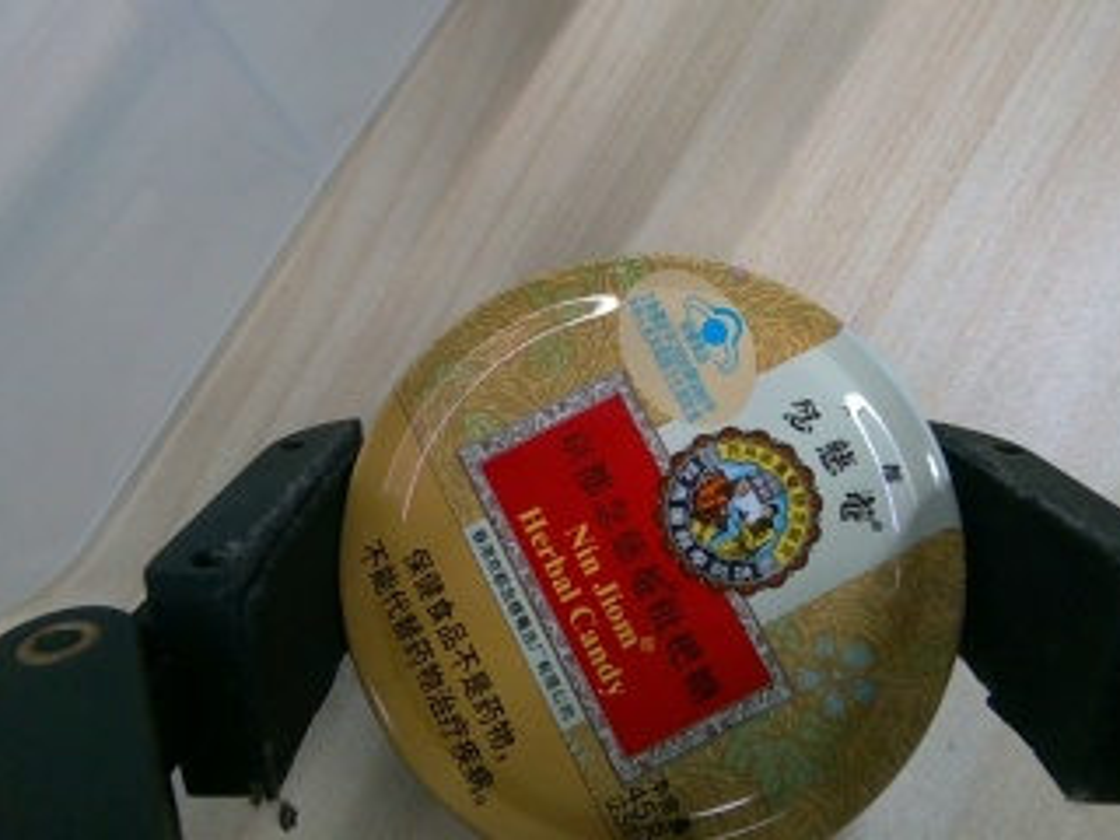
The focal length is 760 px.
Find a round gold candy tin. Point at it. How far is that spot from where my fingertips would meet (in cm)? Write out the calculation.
Where the fingertips would meet: at (635, 470), depth ≈ 11.4 cm
Round gold candy tin: at (656, 537), depth ≈ 7.7 cm
Forward = object depth − fingertip depth = 7.7 − 11.4 = -3.7 cm
Right of the fingertips ≈ -0.1 cm
Down from the fingertips ≈ 0.4 cm
Distance = √(forward² + right² + down²) = √((-3.7)² + (-0.1)² + 0.4²) = 3.7 cm
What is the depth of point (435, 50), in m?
0.125
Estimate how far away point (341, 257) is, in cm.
12.1
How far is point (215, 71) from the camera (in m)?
0.126
